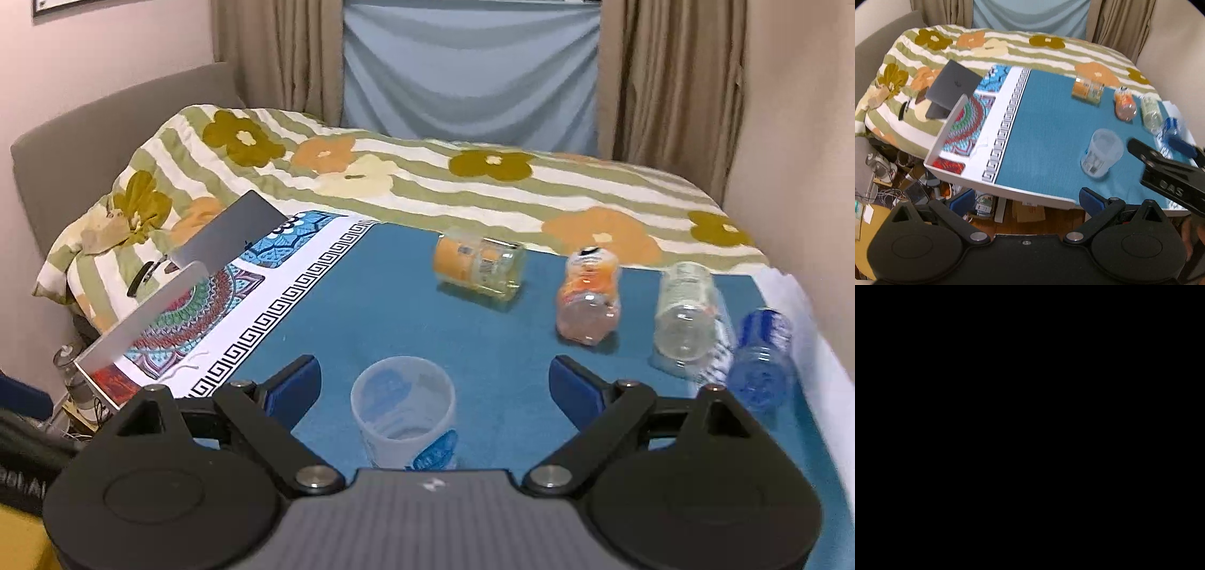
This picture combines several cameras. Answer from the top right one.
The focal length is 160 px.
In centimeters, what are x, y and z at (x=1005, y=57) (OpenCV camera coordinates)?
(-13.4, -57.2, 86.4)

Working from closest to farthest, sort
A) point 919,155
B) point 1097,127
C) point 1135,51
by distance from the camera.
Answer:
point 1097,127 < point 919,155 < point 1135,51

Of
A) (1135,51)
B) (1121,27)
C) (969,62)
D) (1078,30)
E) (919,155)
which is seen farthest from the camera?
(1078,30)

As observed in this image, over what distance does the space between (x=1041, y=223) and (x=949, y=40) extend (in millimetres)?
1467

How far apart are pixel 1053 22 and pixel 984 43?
0.78m

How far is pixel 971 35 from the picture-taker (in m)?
1.02

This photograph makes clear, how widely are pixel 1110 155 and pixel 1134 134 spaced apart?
0.18 metres

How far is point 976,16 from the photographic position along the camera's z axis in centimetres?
116.8

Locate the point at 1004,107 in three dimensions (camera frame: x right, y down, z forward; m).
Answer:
(-0.056, -0.109, 0.387)

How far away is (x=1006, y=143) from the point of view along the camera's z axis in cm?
33.3

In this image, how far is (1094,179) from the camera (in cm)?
30.0

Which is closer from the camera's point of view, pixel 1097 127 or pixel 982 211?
pixel 1097 127

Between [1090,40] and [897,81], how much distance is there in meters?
1.66

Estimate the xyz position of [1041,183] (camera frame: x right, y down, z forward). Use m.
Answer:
(0.026, 0.057, 0.291)

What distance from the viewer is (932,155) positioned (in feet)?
0.90

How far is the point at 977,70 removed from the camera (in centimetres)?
79.5

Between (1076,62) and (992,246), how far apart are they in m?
1.07

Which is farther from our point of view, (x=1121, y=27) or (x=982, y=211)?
(x=1121, y=27)

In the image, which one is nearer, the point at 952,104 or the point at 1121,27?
the point at 952,104

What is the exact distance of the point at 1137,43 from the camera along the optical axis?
101.1 centimetres

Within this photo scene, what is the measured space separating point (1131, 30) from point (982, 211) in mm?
1961

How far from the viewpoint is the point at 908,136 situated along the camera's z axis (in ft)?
2.02

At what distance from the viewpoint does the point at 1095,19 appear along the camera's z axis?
1025 millimetres
